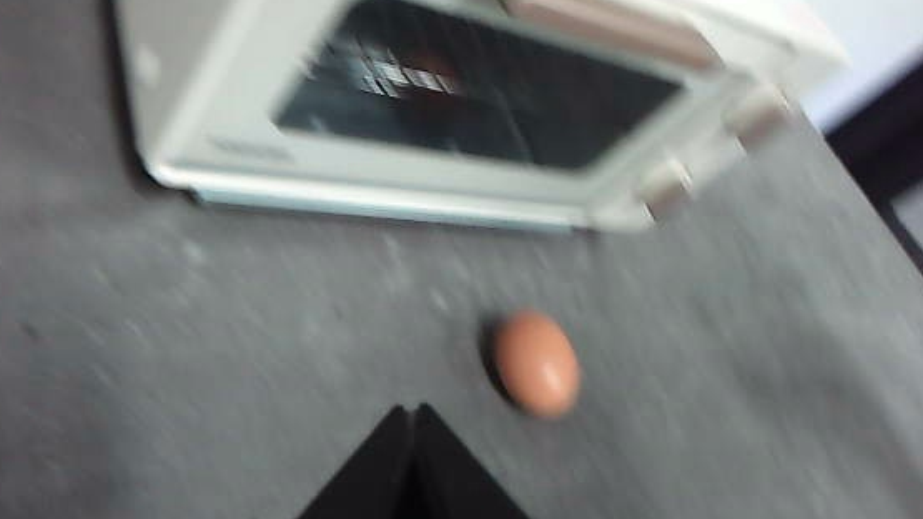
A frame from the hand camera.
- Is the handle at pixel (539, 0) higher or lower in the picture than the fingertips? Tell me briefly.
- In the picture, the handle at pixel (539, 0) appears higher than the fingertips.
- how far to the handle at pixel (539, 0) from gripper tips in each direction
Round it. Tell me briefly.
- That's 2 inches right, 2 inches up and 8 inches forward.
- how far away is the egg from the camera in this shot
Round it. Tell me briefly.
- The depth is 16 inches.
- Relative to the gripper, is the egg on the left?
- No
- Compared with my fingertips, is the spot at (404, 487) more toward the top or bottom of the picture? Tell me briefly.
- The spot at (404, 487) is closer to the bottom edge than the fingertips.
